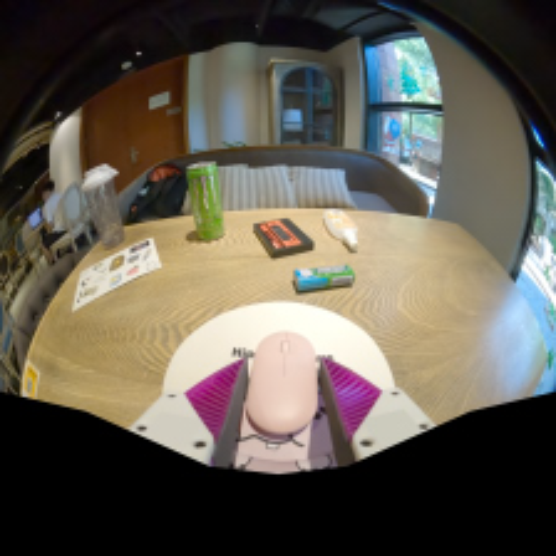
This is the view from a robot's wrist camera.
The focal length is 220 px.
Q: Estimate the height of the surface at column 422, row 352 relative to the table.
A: Approx. 0.0 centimetres.
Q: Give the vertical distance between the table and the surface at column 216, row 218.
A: Approx. 4.4 centimetres.
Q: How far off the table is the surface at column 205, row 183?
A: Approx. 11.5 centimetres.
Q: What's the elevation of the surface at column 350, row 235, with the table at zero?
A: Approx. 1.8 centimetres.
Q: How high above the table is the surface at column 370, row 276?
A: Approx. 0.0 centimetres.
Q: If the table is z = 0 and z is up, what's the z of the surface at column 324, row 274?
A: Approx. 2.0 centimetres.
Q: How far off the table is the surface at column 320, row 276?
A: Approx. 2.0 centimetres.
